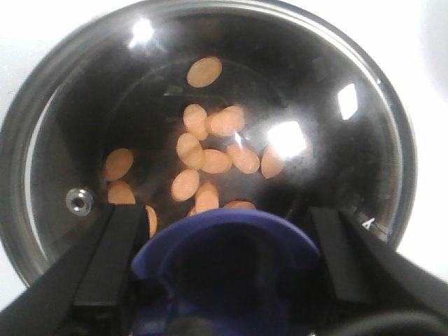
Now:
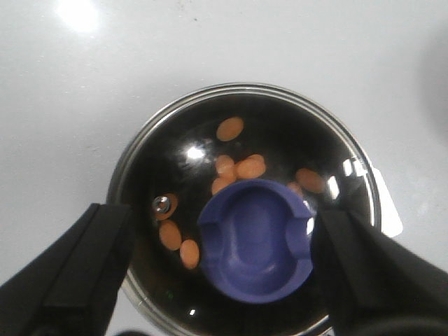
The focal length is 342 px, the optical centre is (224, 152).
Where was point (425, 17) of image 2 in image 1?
out of view
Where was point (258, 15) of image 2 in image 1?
out of view
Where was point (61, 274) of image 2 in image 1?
on the gripper
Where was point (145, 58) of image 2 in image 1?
out of view
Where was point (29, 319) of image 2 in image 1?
on the gripper
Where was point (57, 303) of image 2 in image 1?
on the gripper
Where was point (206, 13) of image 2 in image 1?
out of view
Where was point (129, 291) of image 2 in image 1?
hidden
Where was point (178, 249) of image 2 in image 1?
hidden
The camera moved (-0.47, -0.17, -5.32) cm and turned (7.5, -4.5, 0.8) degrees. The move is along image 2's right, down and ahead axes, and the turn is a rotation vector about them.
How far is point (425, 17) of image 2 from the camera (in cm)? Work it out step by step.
Match in image 1: out of view, so can't triangulate
Estimated depth ≈ 31.1 cm
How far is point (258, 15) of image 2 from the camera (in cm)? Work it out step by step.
Match in image 1: out of view, so can't triangulate
Estimated depth ≈ 30.2 cm
